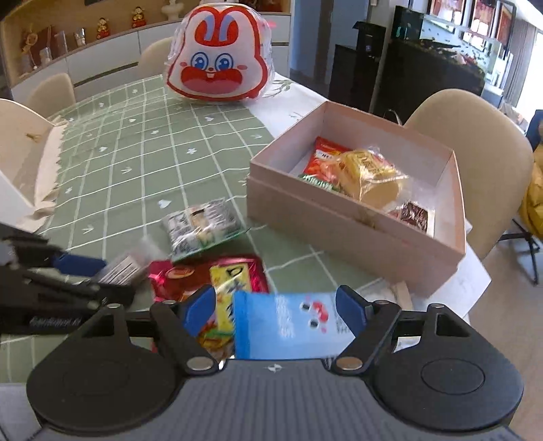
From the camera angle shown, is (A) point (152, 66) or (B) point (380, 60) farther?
(B) point (380, 60)

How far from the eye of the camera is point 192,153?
0.334m

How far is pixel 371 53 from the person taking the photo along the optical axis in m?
1.727

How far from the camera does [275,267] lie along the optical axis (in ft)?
0.723

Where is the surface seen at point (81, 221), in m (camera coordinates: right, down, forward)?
(-0.238, -0.011, 0.245)

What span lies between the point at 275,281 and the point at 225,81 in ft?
1.277

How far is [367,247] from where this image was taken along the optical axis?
202mm

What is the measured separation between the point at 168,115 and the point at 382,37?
2195mm

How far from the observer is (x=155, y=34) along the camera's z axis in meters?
0.893

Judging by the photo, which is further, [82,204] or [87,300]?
[82,204]

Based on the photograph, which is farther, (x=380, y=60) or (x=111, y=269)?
(x=380, y=60)

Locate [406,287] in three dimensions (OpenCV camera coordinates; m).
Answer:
(0.121, 0.053, 0.205)

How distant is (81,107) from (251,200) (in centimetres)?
63.1

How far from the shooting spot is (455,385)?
0.126ft

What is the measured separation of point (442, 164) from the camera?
0.286 meters

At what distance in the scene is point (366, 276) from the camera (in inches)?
8.58

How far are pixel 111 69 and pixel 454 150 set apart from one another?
1522mm
